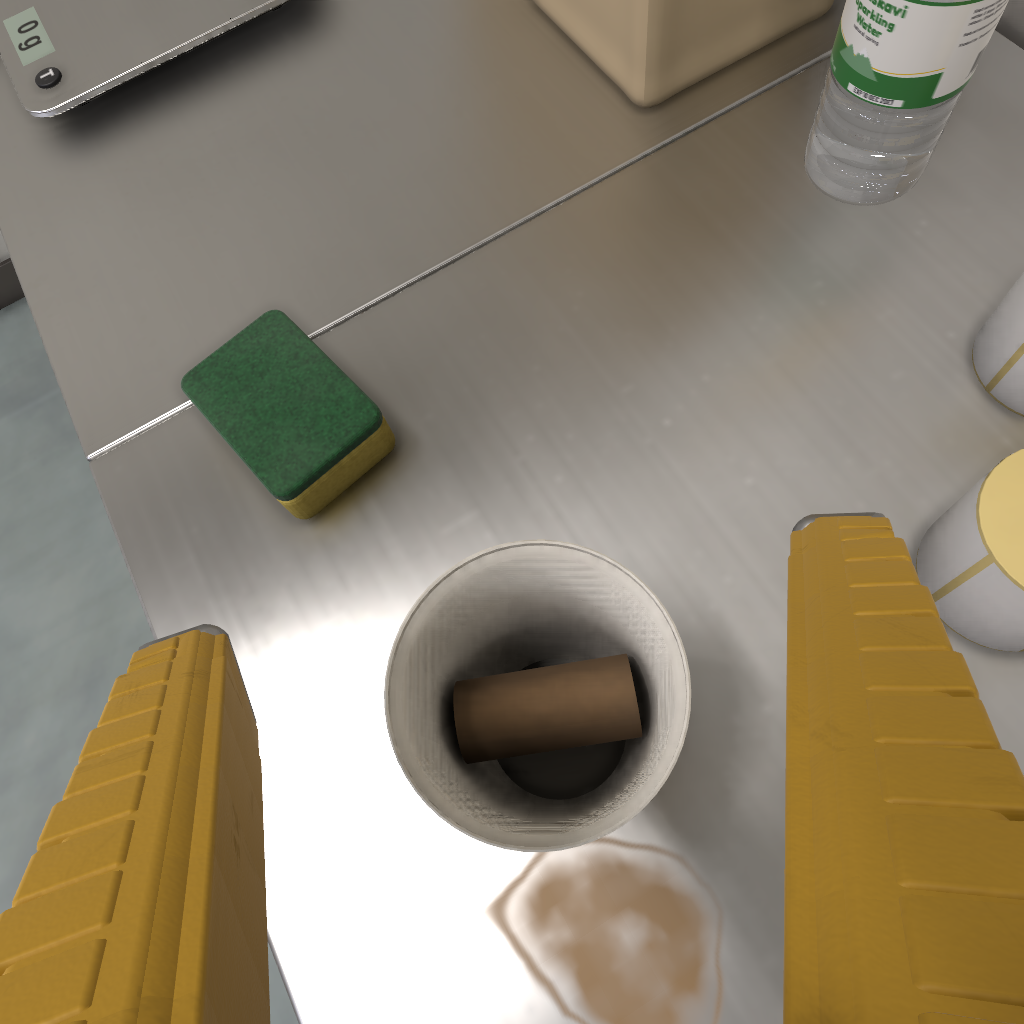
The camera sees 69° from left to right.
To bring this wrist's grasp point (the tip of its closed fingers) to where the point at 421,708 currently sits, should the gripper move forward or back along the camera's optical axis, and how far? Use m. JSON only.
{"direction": "forward", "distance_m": 0.077}

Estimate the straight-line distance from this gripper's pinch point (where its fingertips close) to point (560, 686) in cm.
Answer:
9.7

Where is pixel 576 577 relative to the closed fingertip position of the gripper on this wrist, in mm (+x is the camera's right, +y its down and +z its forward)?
(21, -4, 82)

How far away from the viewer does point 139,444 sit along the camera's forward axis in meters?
0.405

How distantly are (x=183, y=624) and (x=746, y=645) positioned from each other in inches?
10.35

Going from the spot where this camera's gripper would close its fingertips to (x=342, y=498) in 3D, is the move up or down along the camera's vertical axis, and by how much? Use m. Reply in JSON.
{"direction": "up", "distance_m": 0.033}

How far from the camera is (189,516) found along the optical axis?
1.259ft

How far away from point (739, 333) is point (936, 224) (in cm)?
12.4

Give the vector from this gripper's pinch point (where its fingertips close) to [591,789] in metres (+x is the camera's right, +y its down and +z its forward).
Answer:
(0.032, 0.088, 0.140)

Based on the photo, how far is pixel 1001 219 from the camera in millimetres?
393

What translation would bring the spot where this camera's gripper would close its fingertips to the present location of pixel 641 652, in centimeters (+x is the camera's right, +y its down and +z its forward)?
(4.4, 2.2, 8.9)

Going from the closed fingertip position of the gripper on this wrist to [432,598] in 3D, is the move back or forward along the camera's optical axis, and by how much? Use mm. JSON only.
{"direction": "forward", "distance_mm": 70}

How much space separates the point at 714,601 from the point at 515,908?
15.2cm

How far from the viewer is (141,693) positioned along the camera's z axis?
133 mm

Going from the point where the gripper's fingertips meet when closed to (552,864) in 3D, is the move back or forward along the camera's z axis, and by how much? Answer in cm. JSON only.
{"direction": "forward", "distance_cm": 13.5}

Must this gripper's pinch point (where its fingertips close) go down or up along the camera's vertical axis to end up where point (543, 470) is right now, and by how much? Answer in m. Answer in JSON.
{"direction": "up", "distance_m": 0.046}

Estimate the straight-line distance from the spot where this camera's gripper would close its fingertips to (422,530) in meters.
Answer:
0.204

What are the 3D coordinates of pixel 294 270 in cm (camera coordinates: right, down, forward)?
(-12.7, -14.1, 43.8)

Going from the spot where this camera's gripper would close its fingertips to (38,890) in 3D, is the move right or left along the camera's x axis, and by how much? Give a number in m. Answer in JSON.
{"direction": "left", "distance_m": 0.055}

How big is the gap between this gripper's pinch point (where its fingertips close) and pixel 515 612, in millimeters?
111
